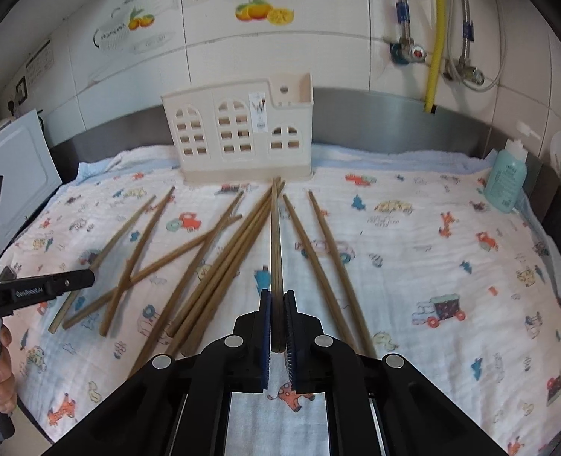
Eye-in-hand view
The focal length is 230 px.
<question>depth of the spot at pixel (188, 188)
Roughly is fine.</question>
<answer>around 32 centimeters</answer>
<question>Say whether the spot at pixel (320, 79) sits closer to the lens than the cloth seen at (425, 246) does.</question>
<answer>no</answer>
<question>Report the depth value at the spot at pixel (395, 223). Roughly is fine.</question>
<answer>around 24 centimeters</answer>
<question>Give me the depth of the spot at pixel (306, 101). Roughly is fine.</question>
<answer>around 28 centimeters</answer>
<question>Give me the depth of the spot at pixel (234, 67). Roughly is fine.</question>
<answer>around 34 centimeters</answer>
<question>Who is nearer to the camera, the spot at pixel (457, 218) or the spot at pixel (252, 279)?</question>
<answer>the spot at pixel (252, 279)</answer>
<question>how far away is the spot at pixel (457, 218) from the spot at pixel (320, 79)
Roughly is fine.</question>
<answer>around 32 centimeters</answer>
